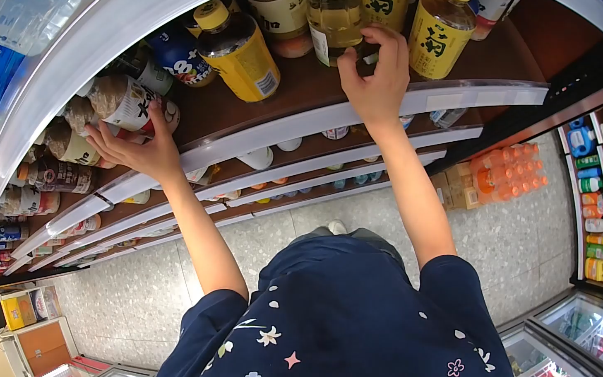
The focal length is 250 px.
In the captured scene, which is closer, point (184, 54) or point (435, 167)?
point (184, 54)

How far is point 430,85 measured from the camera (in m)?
0.296

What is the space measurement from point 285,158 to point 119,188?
0.413 metres

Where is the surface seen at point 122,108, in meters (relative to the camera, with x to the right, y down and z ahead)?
(-0.217, -0.109, 0.246)

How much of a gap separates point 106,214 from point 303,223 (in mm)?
1057

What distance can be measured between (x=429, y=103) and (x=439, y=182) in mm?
965

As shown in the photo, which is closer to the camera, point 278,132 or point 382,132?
point 382,132

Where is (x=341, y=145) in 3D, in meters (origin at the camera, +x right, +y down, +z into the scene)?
(0.108, -0.119, 0.677)

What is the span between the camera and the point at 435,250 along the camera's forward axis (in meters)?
0.326

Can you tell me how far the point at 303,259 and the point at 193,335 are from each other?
0.240m

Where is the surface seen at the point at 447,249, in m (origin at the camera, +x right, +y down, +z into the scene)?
(0.218, 0.082, 0.322)

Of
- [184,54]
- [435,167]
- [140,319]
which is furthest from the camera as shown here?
[140,319]

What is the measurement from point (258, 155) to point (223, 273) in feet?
0.966

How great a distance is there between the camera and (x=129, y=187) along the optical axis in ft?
1.339

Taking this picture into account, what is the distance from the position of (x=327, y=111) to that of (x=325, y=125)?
20 millimetres

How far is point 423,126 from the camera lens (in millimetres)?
615

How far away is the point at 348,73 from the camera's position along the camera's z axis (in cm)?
26.2

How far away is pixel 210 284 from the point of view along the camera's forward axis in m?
0.358

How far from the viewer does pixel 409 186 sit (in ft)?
1.069

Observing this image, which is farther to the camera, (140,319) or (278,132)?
(140,319)

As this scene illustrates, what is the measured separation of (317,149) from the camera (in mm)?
671

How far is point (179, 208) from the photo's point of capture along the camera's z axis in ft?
1.132

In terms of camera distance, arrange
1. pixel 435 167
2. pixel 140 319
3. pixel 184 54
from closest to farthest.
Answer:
pixel 184 54 → pixel 435 167 → pixel 140 319
